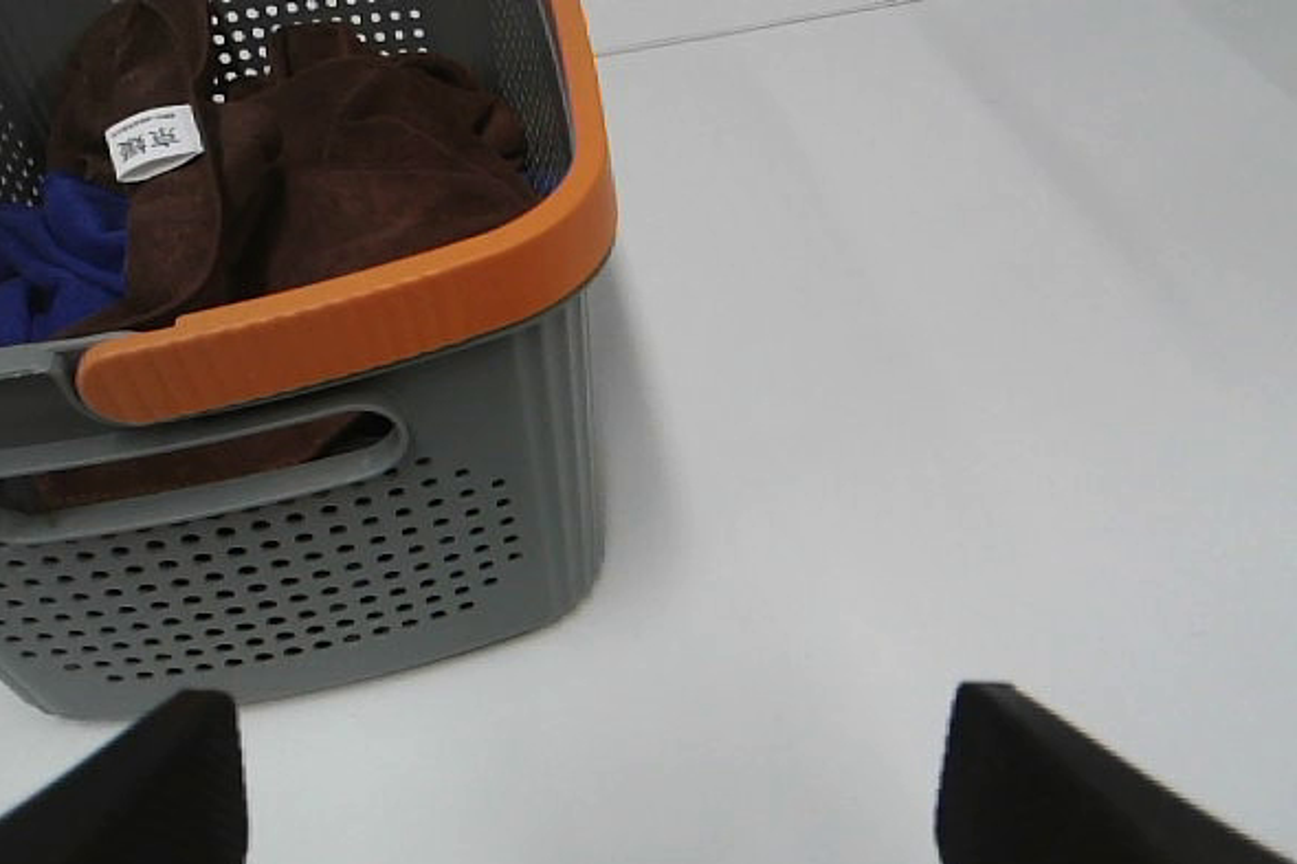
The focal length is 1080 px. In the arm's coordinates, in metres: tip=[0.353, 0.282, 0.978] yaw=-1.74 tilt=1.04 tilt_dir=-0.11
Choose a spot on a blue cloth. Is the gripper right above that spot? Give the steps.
Blue cloth: at (34, 262)
Spot straight below the gripper: below the image
Offset right in the image: about -0.245 m
Offset up in the image: about 0.305 m
Image right, in the arm's axes = (cos(yaw), sin(yaw)) = (cos(-1.74), sin(-1.74)) = (-0.168, -0.986)
Image up, in the arm's axes = (-sin(yaw), cos(yaw)) = (0.986, -0.168)
Move = offset right * image right + offset up * image up = -0.245 * (-0.168, -0.986) + 0.305 * (0.986, -0.168) = (0.342, 0.190) m
New position = tip + move = (0.353, 0.282) + (0.342, 0.190) = (0.695, 0.472) m
Length of the move = sqrt(0.342^2 + 0.190^2) = 0.391 m
Lined up (within 0.02 m)? 0.391 >= 0.02, so no
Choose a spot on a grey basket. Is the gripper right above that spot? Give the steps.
Grey basket: at (311, 581)
Spot straight below the gripper: below the image
Offset right in the image: about -0.103 m
Offset up in the image: about 0.143 m
Image right, in the arm's axes = (cos(yaw), sin(yaw)) = (cos(-1.74), sin(-1.74)) = (-0.168, -0.986)
Image up, in the arm's axes = (-sin(yaw), cos(yaw)) = (0.986, -0.168)
Move = offset right * image right + offset up * image up = -0.103 * (-0.168, -0.986) + 0.143 * (0.986, -0.168) = (0.158, 0.078) m
New position = tip + move = (0.353, 0.282) + (0.158, 0.078) = (0.511, 0.360) m
Length of the move = sqrt(0.158^2 + 0.078^2) = 0.176 m
Lined up (within 0.02 m)? 0.176 >= 0.02, so no
